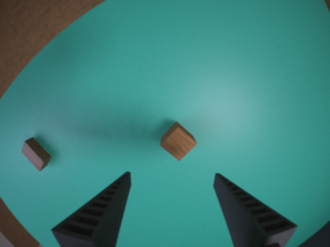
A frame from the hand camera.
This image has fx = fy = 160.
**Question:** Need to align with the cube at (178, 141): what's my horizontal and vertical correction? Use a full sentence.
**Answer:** For the TCP to aim directly at the cube at (178, 141), the required in-plane correction is 0.3 in right and 0.7 in up.

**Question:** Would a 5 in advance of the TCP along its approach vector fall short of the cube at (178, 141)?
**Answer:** Nope

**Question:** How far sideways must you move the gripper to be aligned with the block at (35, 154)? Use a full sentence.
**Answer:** The lateral move that lines the hand up with the block at (35, 154) is 8.7 in left.

